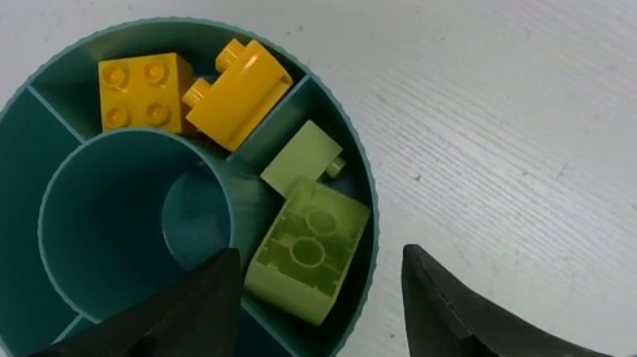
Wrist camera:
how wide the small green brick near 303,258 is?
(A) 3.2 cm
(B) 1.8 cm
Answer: (A)
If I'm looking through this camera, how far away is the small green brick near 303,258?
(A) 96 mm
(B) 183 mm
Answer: (B)
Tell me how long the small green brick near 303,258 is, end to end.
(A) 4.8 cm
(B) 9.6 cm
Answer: (A)
